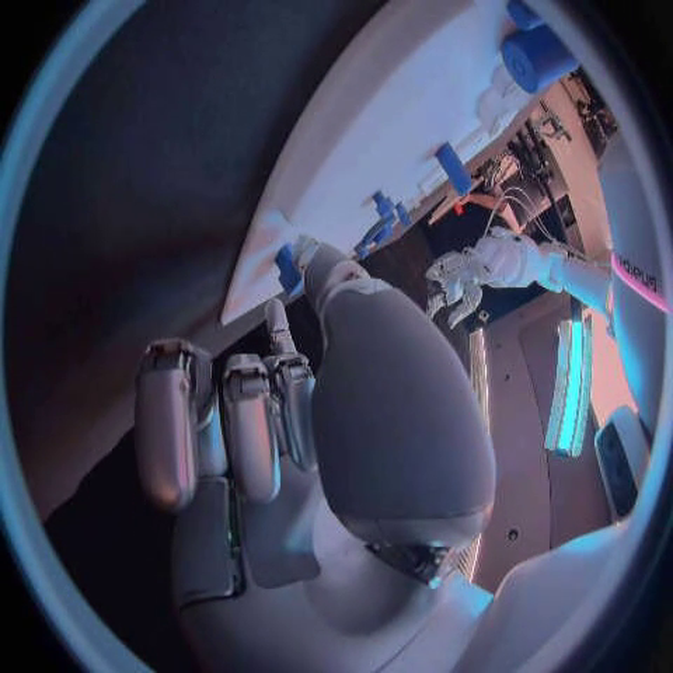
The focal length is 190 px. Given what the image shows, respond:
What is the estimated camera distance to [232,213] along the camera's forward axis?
74mm

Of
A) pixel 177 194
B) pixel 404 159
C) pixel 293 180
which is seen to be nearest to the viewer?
pixel 177 194

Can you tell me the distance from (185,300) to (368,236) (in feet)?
0.81

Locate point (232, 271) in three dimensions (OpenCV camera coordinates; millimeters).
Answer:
(-66, -34, 113)

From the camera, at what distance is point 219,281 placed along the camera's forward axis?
0.358 ft

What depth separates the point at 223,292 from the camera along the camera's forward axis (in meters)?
0.12

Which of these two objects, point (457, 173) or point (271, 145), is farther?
point (457, 173)

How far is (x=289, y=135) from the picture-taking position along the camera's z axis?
0.192 feet

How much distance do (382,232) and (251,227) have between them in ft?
0.73

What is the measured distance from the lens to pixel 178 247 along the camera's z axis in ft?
0.20

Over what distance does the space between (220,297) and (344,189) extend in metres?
0.10

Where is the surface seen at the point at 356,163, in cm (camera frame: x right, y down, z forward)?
(1.2, -6.2, 7.1)

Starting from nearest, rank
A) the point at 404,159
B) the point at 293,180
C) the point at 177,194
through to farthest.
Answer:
the point at 177,194 → the point at 293,180 → the point at 404,159

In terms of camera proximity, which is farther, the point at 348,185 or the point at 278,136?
the point at 348,185

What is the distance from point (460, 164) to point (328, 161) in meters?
0.12

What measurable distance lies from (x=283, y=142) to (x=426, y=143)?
94 mm

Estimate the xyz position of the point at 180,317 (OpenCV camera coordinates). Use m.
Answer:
(-0.099, -0.010, 0.100)

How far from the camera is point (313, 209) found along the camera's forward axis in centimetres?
8.3

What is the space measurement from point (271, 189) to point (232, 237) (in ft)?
0.10

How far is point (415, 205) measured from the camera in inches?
13.41

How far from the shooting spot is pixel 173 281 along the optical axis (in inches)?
2.88

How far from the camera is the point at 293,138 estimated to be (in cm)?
5.8
